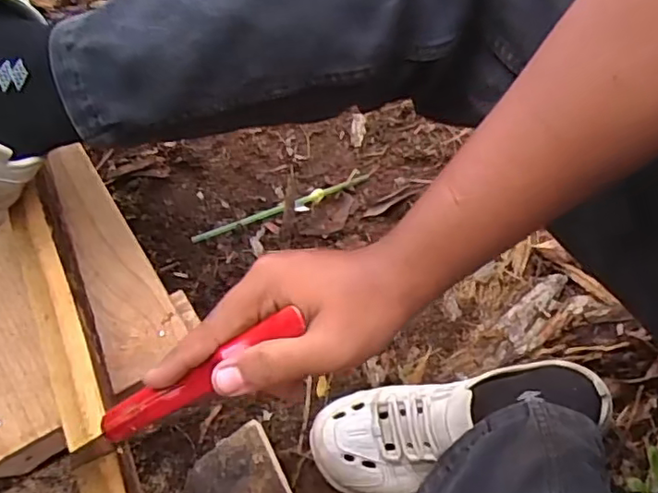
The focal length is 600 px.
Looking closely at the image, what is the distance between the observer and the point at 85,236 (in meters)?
0.553

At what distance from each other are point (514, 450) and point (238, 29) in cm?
36.3

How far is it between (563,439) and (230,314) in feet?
0.926

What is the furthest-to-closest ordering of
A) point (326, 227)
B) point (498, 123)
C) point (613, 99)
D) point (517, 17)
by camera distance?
point (326, 227)
point (517, 17)
point (498, 123)
point (613, 99)

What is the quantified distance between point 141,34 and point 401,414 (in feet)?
1.284

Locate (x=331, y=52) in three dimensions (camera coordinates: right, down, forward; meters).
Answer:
(0.002, -0.130, 0.400)

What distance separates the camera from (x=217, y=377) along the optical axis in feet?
1.020

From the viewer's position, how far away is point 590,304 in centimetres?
66.4

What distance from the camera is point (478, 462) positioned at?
46.3 cm

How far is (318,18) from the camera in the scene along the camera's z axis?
0.391 metres

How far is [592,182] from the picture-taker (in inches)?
11.80

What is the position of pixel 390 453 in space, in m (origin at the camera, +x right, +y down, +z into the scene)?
(0.058, 0.195, 0.561)

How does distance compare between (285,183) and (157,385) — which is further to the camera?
(285,183)

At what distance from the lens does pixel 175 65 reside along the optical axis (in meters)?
0.410

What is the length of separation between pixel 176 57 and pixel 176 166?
1.075 feet

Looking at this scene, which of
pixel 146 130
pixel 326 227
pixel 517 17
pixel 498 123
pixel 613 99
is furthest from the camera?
pixel 326 227

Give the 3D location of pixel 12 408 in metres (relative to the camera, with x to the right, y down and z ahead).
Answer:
(-0.265, 0.136, 0.500)

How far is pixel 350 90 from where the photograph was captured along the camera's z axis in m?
0.423

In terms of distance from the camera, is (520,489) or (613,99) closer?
(613,99)

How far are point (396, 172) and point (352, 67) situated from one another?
355 millimetres

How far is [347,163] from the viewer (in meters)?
0.765

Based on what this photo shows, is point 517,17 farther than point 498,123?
Yes

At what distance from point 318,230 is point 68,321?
12.69 inches
